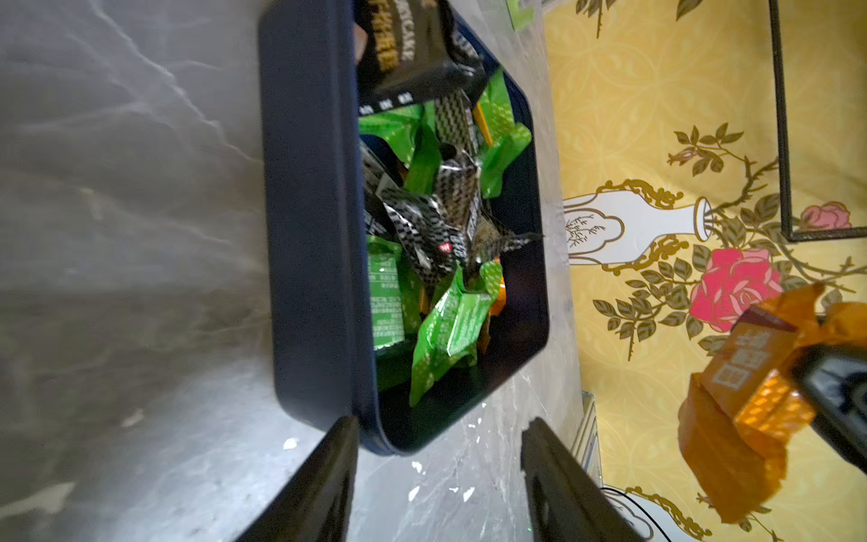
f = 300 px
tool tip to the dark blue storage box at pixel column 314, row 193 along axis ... 2 inches.
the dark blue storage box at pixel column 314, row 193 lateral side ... Left.
